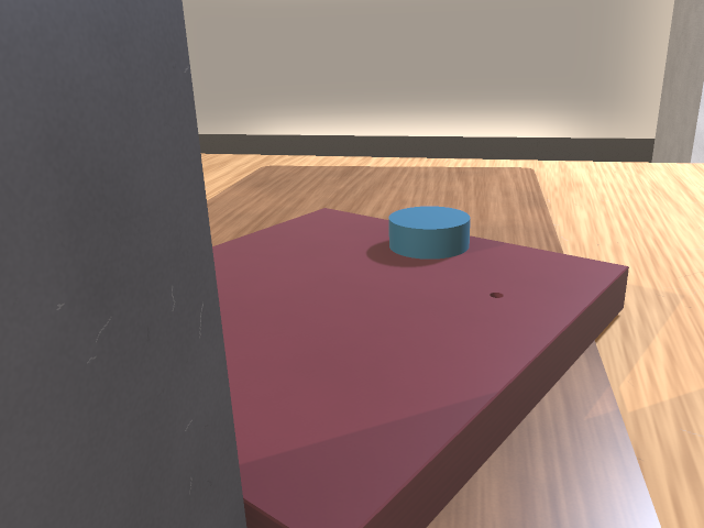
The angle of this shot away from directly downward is 69 degrees.
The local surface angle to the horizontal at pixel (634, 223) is 0 degrees.
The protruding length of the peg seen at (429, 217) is 1.5cm.
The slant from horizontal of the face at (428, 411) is 0 degrees.
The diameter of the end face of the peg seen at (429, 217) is 4.0cm.
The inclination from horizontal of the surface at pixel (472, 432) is 90 degrees.
